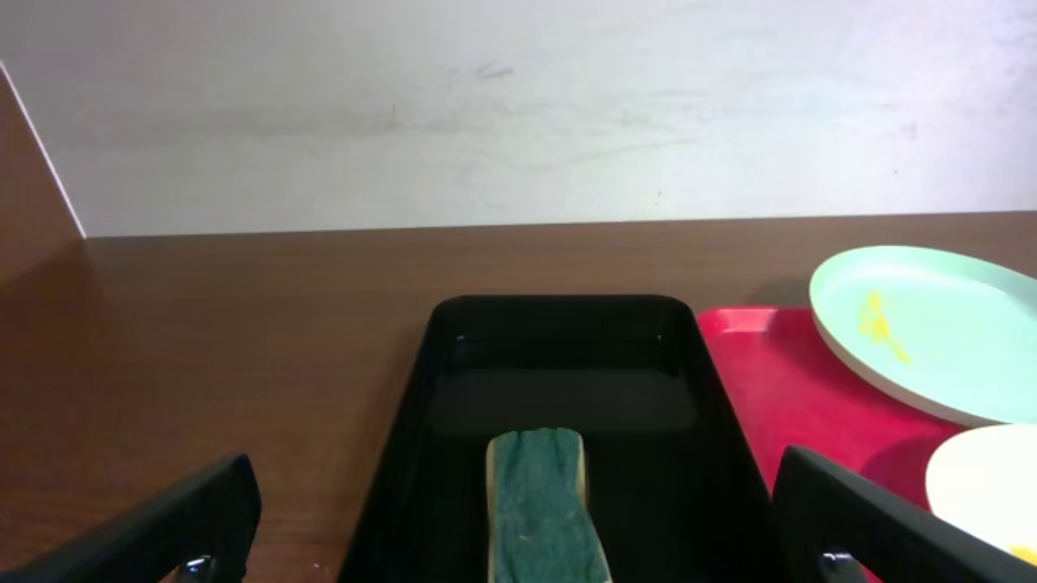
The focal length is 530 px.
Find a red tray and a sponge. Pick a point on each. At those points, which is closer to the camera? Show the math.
Red tray: at (804, 404), depth ~ 34.5 cm
Sponge: at (545, 544), depth ~ 23.2 cm
Comparison: 23.2 < 34.5
Closer: sponge
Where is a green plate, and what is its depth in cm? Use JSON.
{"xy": [924, 310], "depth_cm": 40.9}
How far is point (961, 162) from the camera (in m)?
0.586
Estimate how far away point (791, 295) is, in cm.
46.9
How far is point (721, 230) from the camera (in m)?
0.597
